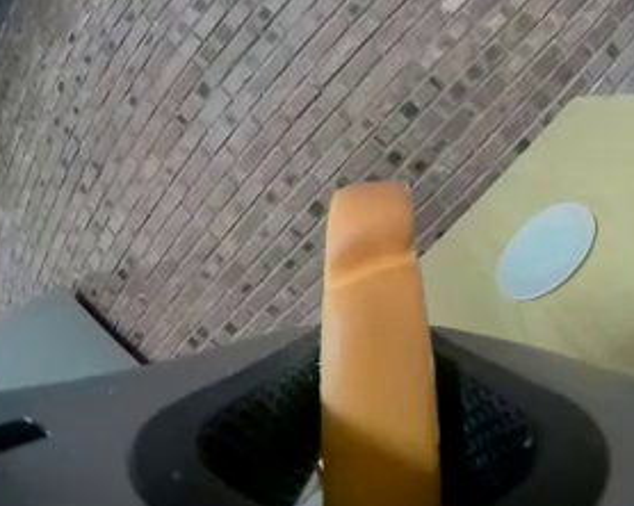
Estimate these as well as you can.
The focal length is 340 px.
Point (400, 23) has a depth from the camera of 0.752 meters.
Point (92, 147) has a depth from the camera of 1.114 meters.
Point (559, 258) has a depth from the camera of 0.366 meters.
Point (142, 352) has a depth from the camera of 1.459 meters.
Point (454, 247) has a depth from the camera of 0.681 meters.
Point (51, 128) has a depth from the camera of 1.133 meters.
